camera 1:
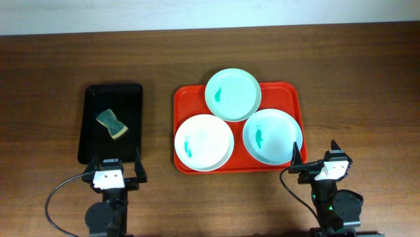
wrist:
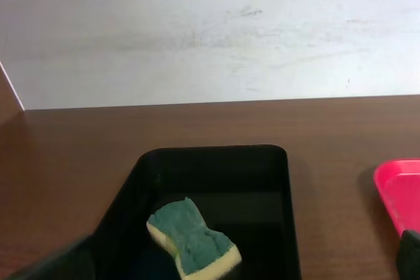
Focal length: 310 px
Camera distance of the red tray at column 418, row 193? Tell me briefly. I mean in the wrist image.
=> Roughly 35.5 centimeters from the viewpoint.
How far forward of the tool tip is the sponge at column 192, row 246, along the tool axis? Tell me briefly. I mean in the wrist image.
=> About 13.4 centimeters along the axis.
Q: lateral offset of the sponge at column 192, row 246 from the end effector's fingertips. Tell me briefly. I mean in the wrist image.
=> Approximately 5.1 centimeters left.
